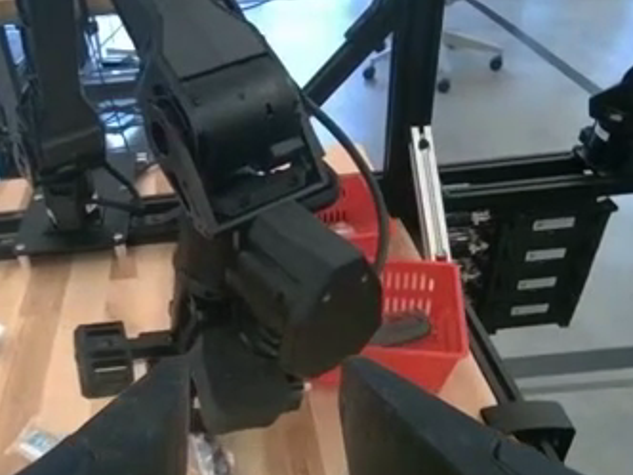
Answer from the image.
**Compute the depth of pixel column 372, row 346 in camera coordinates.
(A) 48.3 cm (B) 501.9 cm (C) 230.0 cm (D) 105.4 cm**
(A) 48.3 cm

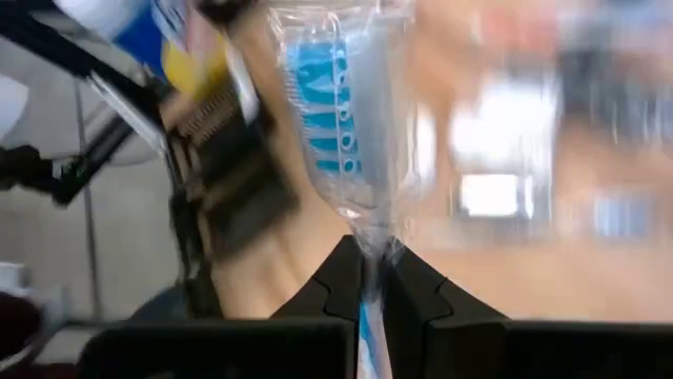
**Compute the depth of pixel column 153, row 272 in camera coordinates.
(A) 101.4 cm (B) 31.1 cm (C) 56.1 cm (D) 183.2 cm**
(D) 183.2 cm

